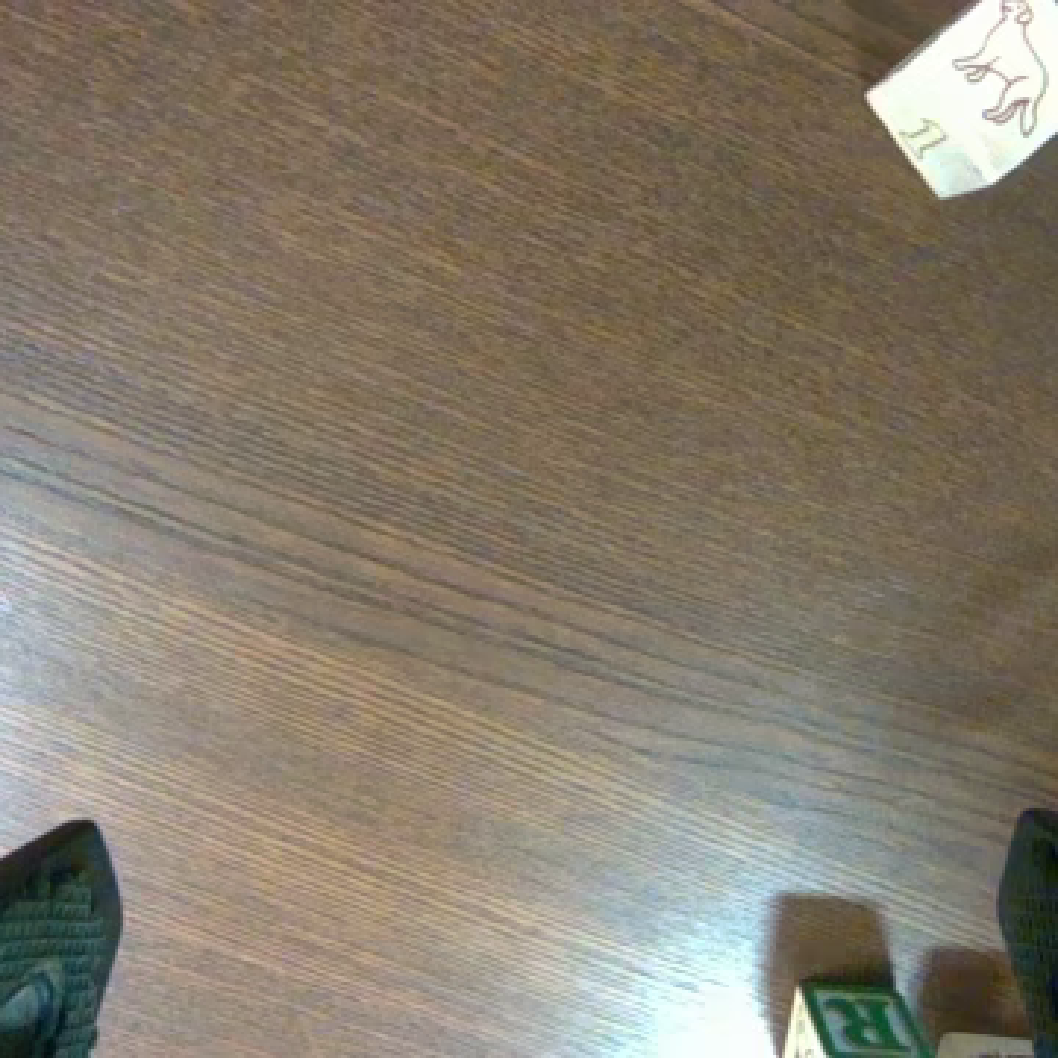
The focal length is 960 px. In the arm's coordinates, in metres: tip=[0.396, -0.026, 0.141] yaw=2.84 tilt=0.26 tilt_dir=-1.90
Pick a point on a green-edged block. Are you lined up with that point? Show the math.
Green-edged block: pixel (853, 1009)
Where the gripper would land: (559, 551)
Gap right in the picture ≈ 0.083 m
Gap up in the picture ≈ -0.127 m
Picture right, in the arm's axes = (cos(yaw), sin(yaw)) = (cos(2.84), sin(2.84)) = (-0.955, 0.297)
Picture up, in the arm's axes = (-sin(yaw), cos(yaw)) = (-0.297, -0.955)
Move = gap right × picture right + gap up × picture up = 0.083 × (-0.955, 0.297) + (-0.127) × (-0.297, -0.955) = (-0.042, 0.146) m
Goal = tip + move = (0.396, -0.026) + (-0.042, 0.146) = (0.354, 0.120) m
Length of the move = √((-0.042)² + 0.146²) = 0.152 m
Lined up (within 0.02 m)? 0.152 ≥ 0.02, so no
